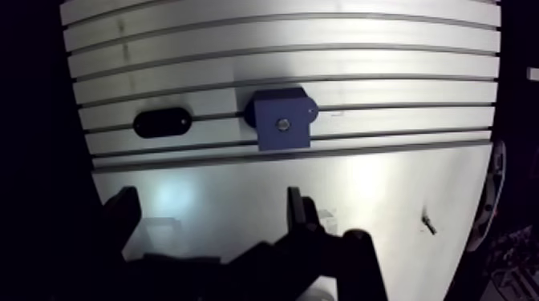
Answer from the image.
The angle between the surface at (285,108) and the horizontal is 3 degrees.
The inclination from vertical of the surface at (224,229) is 90 degrees.
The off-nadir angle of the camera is 21 degrees.
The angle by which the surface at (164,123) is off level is 13 degrees.
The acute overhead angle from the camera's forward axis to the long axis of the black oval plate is 89 degrees.
